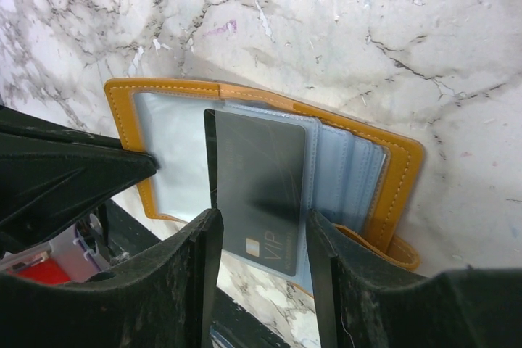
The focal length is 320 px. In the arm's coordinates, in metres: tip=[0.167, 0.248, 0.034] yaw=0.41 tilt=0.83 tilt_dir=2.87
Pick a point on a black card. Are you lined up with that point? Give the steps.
Black card: at (262, 170)
Spot straight below the gripper: (279, 206)
Gap right in the picture: about -0.009 m
Gap up in the picture: about 0.018 m
Picture right, in the arm's axes = (cos(yaw), sin(yaw)) = (cos(0.41), sin(0.41)) = (0.917, 0.399)
Picture up, in the arm's axes = (-sin(yaw), cos(yaw)) = (-0.399, 0.917)
Move = gap right * picture right + gap up * picture up = -0.009 * (0.917, 0.399) + 0.018 * (-0.399, 0.917) = (-0.015, 0.013) m
New position = tip + move = (0.167, 0.248) + (-0.015, 0.013) = (0.152, 0.261) m
Length of the move = sqrt((-0.015)^2 + 0.013^2) = 0.01985 m
Lined up (within 0.02 m)? 0.01985 < 0.02, so yes
